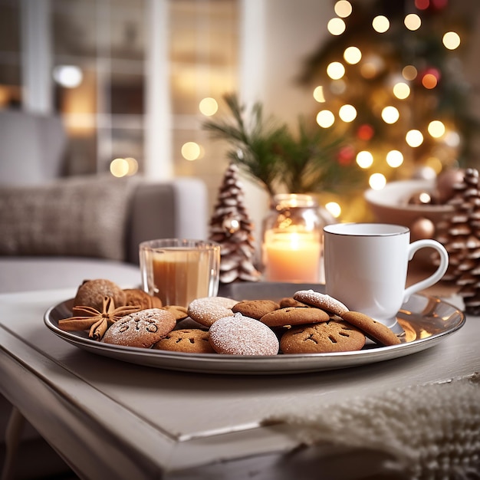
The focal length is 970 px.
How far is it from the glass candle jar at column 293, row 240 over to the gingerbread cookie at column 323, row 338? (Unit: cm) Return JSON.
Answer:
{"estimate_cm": 37.0}
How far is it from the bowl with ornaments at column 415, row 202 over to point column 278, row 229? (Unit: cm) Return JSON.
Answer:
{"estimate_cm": 19.2}
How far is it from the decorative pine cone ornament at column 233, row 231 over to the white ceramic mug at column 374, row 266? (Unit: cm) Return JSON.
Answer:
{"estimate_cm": 29.4}
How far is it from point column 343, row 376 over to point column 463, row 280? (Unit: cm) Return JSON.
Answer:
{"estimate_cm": 29.7}
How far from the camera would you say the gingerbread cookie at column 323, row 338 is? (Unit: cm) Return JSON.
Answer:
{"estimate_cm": 78.2}
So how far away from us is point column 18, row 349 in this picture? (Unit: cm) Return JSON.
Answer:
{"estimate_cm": 85.9}
